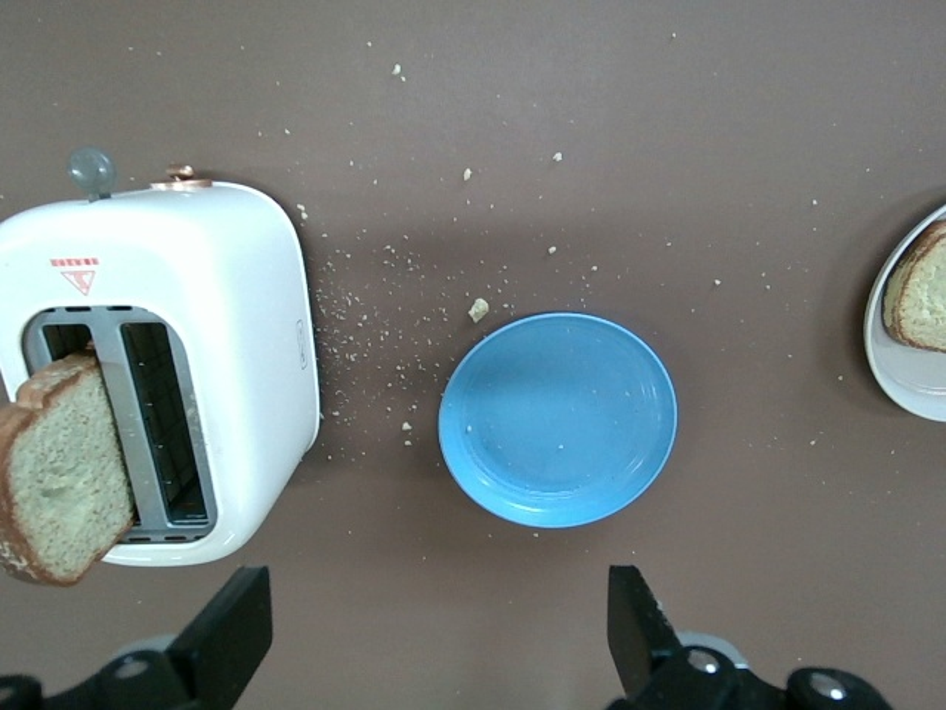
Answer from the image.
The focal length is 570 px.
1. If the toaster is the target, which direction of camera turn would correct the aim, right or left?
Left.
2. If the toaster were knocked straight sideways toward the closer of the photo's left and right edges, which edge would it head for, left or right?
Left.
